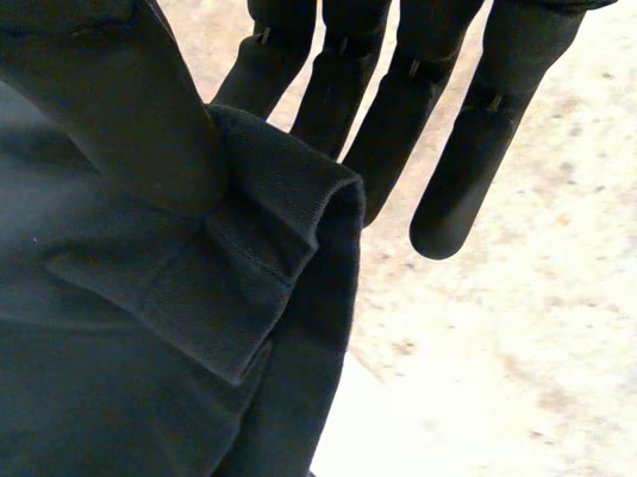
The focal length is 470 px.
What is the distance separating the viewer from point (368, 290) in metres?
0.736

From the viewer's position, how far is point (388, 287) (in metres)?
0.724

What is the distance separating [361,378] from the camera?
0.695 metres

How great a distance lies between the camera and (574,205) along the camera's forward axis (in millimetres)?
629

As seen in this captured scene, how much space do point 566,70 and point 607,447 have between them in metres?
0.493

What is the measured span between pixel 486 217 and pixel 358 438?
34.5cm

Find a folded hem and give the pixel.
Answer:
(260, 258)

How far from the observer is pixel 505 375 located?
66.4cm

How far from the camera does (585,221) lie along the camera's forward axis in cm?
62.5

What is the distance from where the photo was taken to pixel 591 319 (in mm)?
624

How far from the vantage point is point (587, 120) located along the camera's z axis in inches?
24.45

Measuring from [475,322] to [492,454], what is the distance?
0.189m

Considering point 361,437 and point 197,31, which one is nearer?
point 361,437

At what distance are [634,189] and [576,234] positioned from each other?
84mm

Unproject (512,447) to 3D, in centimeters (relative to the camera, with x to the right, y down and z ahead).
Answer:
(27.0, 29.2, 66.2)

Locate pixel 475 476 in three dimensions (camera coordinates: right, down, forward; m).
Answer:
(0.225, 0.341, 0.677)

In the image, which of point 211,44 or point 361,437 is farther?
point 211,44
